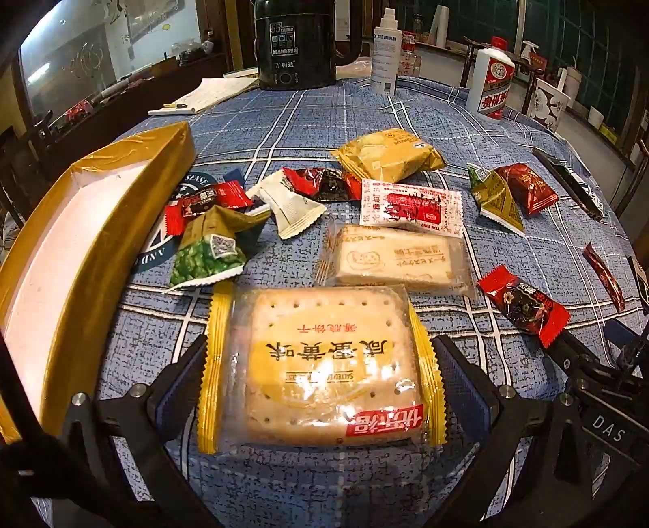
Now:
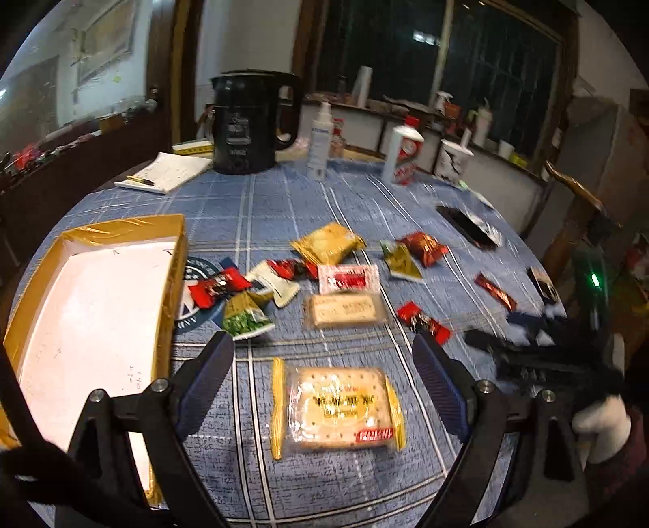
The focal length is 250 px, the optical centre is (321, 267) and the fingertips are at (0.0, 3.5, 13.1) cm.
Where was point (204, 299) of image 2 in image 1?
[178, 222]
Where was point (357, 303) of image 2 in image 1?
[422, 249]
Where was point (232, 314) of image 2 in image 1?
[188, 242]
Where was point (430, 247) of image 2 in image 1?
[535, 187]
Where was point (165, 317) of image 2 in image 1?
[103, 246]
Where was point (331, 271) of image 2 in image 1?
[383, 191]
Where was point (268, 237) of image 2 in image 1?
[302, 145]
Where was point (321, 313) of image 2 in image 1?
[351, 258]
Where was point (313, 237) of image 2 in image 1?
[363, 142]
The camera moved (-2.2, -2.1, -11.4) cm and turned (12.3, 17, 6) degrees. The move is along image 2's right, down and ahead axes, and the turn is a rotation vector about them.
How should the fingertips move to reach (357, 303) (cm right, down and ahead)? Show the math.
In image 1: (422, 249)
Lens distortion: too large to triangulate
Depth by eye ≈ 25.8 cm
Right of the camera = (x − centre x) × depth / focal length = (357 − 321) × 25.8 / 250 = 3.7 cm
Down from the camera = (y − centre y) × depth / focal length = (303 − 267) × 25.8 / 250 = 3.7 cm
Offset = (right, down, depth) − fingertips = (3.7, 3.7, 25.8) − (0.0, 3.5, 13.1) = (3.7, 0.2, 12.7) cm
Between the fingers? no
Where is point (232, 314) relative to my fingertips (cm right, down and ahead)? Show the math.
In image 1: (188, 242)
Lens distortion: significant, but it mostly cancels in the depth
Without the rotation = (188, 242) rotated by (-12.3, -17, -6) degrees = (70, 319)
Shift in x = 70 − 232 = -162 px
Pixels from centre = 70 − 321 = -251 px
Depth = (focal length × move right − pixels from centre × move ahead) / shift = (250 × (-2.2) − (-251) × (-11.4)) / (-162) = (-550 − 2861.4) / (-162) = -3411.4 / (-162) = 21.1 cm
Right of the camera ≈ -8.0 cm
Down from the camera ≈ 4.1 cm
Offset = (right, down, depth) − fingertips = (-8.0, 4.1, 21.1) − (0.0, 3.5, 13.1) = (-8.0, 0.6, 8.0) cm
Between the fingers? no
